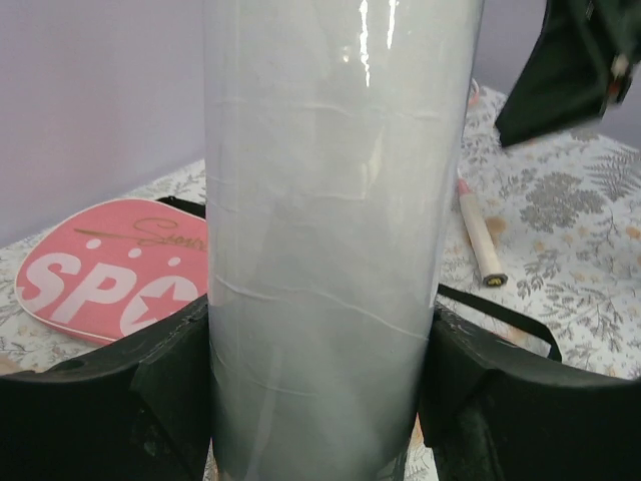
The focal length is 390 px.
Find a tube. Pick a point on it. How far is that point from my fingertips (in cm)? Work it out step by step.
Where the fingertips would meet: at (316, 295), depth ~ 14.9 cm
Tube: at (337, 97), depth ~ 7.1 cm
Ahead = object depth - fingertip depth = 7.1 - 14.9 = -7.8 cm
Right of the fingertips ~ 0.5 cm
Down from the fingertips ~ -4.6 cm
Straight-line distance = sqrt(ahead**2 + right**2 + down**2) = sqrt((-7.8)**2 + 0.5**2 + (-4.6)**2) = 9.1 cm
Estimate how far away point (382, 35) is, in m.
0.07
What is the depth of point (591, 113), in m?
0.32
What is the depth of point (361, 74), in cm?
7.1
